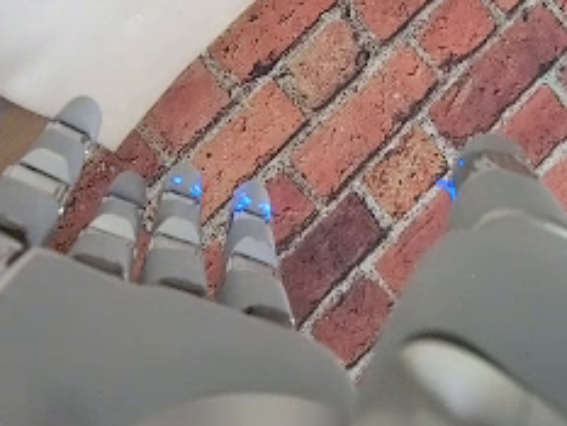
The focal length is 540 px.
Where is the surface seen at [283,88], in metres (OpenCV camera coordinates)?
(-0.003, -0.124, 0.570)

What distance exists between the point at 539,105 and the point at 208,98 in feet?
1.204

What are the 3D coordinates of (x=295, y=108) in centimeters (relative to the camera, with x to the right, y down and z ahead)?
(1.0, -10.5, 57.2)

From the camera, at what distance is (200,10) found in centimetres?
40.5

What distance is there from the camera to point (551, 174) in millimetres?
628

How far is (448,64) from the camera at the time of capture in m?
0.603

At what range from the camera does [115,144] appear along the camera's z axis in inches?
19.53

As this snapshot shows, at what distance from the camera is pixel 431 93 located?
600 millimetres

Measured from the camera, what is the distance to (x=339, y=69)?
22.82 inches

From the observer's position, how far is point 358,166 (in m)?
0.587

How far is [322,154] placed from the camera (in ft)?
1.899

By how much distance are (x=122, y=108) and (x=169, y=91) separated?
0.123 m

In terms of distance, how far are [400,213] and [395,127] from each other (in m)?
0.085

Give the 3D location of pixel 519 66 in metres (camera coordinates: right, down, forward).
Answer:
(0.258, -0.153, 0.619)

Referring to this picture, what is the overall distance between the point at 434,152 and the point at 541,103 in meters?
0.135

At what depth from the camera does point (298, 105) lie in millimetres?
573
